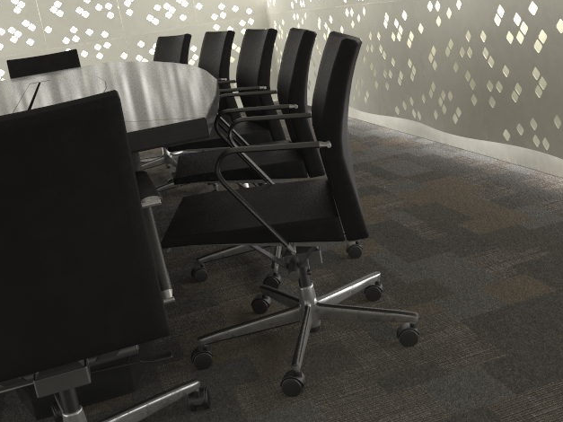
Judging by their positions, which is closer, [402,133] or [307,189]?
[307,189]

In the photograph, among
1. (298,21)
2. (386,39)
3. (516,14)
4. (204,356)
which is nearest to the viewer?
(204,356)

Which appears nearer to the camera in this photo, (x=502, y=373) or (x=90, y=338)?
(x=90, y=338)

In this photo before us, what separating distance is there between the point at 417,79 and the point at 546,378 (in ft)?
8.65

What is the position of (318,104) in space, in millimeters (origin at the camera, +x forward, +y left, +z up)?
(2045, -95, 275)

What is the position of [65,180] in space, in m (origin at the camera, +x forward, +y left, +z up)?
(1.33, 0.35, 0.05)

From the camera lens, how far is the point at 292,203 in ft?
6.27

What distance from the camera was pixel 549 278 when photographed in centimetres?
216

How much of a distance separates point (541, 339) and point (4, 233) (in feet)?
3.92

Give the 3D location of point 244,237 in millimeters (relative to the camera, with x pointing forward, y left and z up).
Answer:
(1783, 81, -58)

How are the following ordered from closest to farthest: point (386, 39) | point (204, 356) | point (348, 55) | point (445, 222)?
point (348, 55), point (204, 356), point (445, 222), point (386, 39)

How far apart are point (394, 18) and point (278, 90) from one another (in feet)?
5.24

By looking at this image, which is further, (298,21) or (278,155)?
(298,21)

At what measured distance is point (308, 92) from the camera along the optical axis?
6.00 m

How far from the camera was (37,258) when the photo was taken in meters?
1.36

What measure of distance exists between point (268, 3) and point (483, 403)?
18.6 ft

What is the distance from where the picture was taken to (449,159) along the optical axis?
3740 millimetres

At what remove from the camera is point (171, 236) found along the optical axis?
1805mm

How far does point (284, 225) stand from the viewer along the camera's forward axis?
178 centimetres

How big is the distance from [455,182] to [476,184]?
0.10 meters

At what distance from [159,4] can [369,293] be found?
15.7 feet

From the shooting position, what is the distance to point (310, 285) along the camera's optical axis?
202cm

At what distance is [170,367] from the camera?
6.78 ft
